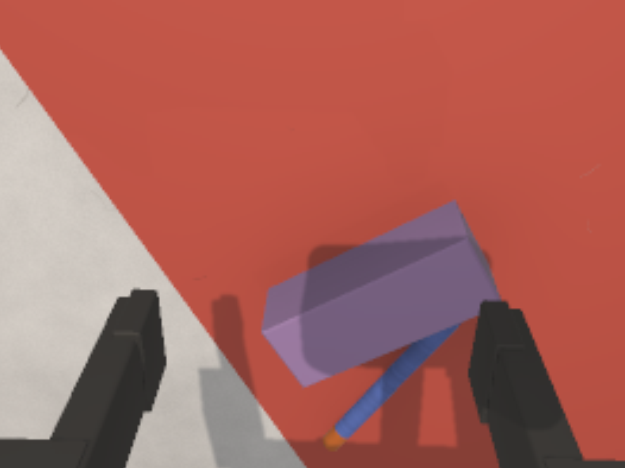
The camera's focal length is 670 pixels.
> how far the block near (379, 295) from the pen near (383, 388)
Answer in millimeters. Roughly is fine. Reply in plain English.
Measured point to point, the block near (379, 295) and the pen near (383, 388) are 60 mm apart.
> For this image, determine the depth of the block near (379, 295). Answer in millimeters. Roughly is fine. Reply in plain English.
The z-distance from the camera to the block near (379, 295) is 207 mm.
> Give the 3D distance separating pixel (46, 39) and pixel (250, 462). Answer in millimeters. Roughly is fine. Reply in plain English.
Pixel (46, 39) and pixel (250, 462) sit about 186 mm from each other.
> Work out how far the pen near (383, 388) is from the camera's viewpoint. Answer in millimeters. Roughly is fine. Reply in plain English.
The camera sees the pen near (383, 388) at a depth of 251 mm.
